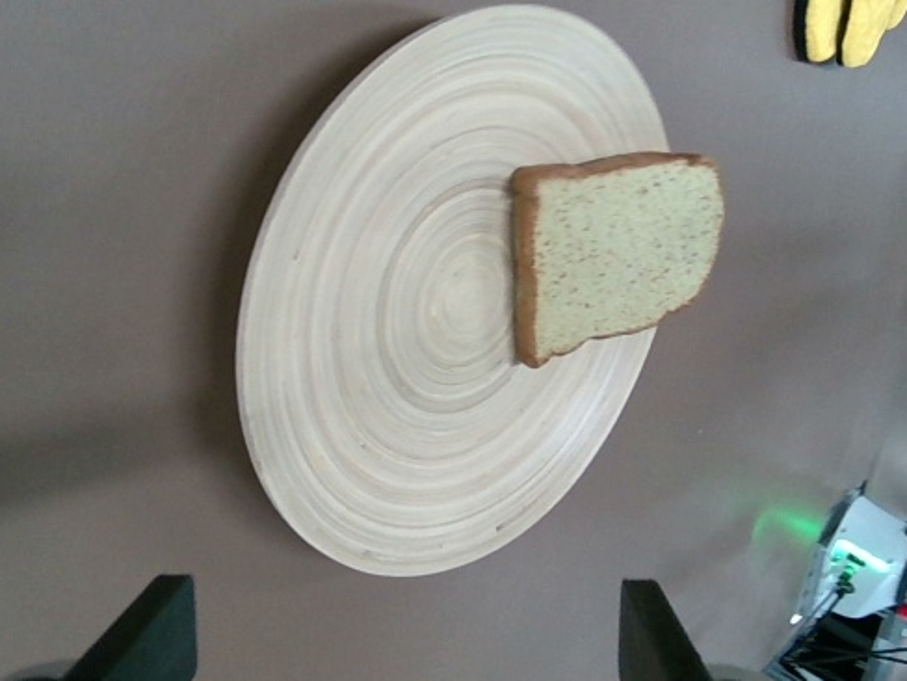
- L/R of the round pale wooden plate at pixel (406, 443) w.r.t. gripper: Left.
- distance, fingertips to the bread at pixel (617, 233): 29cm.
- distance from camera to the round pale wooden plate: 38cm.
